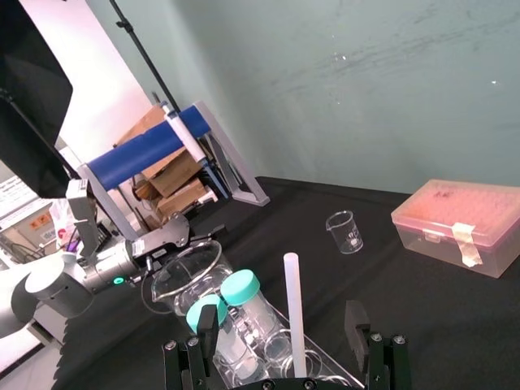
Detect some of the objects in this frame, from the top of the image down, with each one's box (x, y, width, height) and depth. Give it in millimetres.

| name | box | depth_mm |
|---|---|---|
| black softbox light | [0, 0, 72, 197] | 1175 |
| white plastic rod | [162, 104, 44, 58] | 671 |
| cardboard box | [116, 106, 86, 91] | 1988 |
| blue paper roll | [88, 106, 122, 85] | 646 |
| cardboard box | [157, 179, 49, 38] | 1961 |
| pink-lidded plastic box | [392, 180, 128, 98] | 307 |
| small glass beaker | [326, 210, 37, 44] | 435 |
| small glass beaker | [151, 240, 81, 77] | 428 |
| white plastic rod | [284, 253, 23, 125] | 150 |

